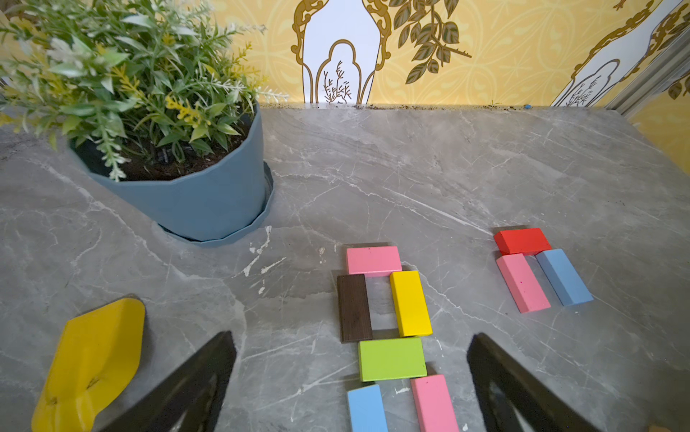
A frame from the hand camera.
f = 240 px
The lateral shift required before the jaws line up with the dark brown block near <353, 302> is 0.7 centimeters to the right.
From where the picture was taken, the red block near <528, 242> is about 30.6 centimeters away.
To line the gripper up with the blue block near <571, 290>, it needs to move 25.6 centimeters to the right.
